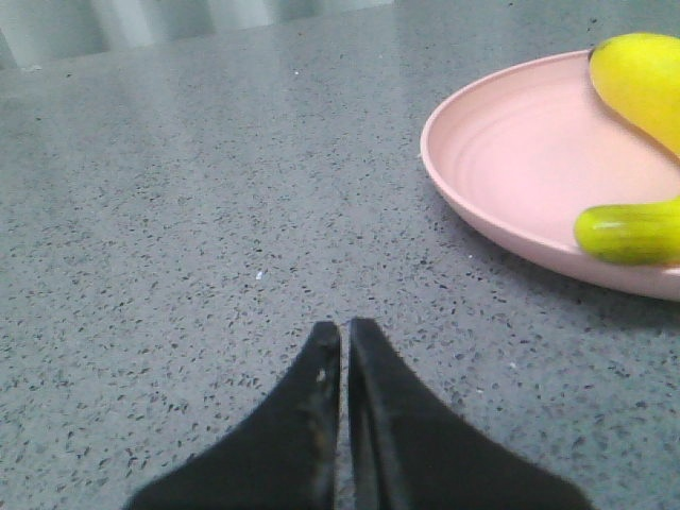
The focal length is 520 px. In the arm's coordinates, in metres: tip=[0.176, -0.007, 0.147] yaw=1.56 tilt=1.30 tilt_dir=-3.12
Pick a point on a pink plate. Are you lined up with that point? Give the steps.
Pink plate: at (510, 159)
Going straight down, the gripper lands at: (354, 487)
Error right in the image ≈ 0.084 m
Error up in the image ≈ 0.163 m
Image right, in the arm's axes = (cos(yaw), sin(yaw)) = (cos(1.56), sin(1.56)) = (0.011, 1.000)
Image up, in the arm's axes = (-sin(yaw), cos(yaw)) = (-1.000, 0.011)
Move = error right × image right + error up × image up = 0.084 × (0.011, 1.000) + 0.163 × (-1.000, 0.011) = (-0.162, 0.086) m
New position = tip + move = (0.176, -0.007) + (-0.162, 0.086) = (0.014, 0.079) m
Distance to move = √((-0.162)² + 0.086²) = 0.183 m
Lined up (within 0.02 m)? 0.183 ≥ 0.02, so no
